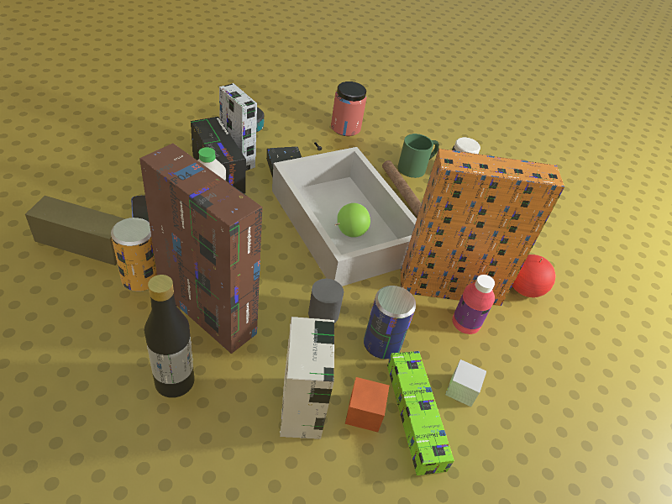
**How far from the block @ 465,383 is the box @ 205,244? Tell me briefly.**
That's roughly 0.457 m.

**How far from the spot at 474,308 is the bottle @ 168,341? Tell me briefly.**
That's roughly 0.509 m.

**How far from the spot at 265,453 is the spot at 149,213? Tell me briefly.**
That's roughly 0.398 m.

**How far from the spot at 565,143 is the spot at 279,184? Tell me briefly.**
That's roughly 0.831 m.

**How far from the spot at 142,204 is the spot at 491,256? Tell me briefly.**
That's roughly 0.687 m.

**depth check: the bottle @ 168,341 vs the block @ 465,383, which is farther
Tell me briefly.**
The block, I'd say.

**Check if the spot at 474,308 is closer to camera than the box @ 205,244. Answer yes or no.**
No.

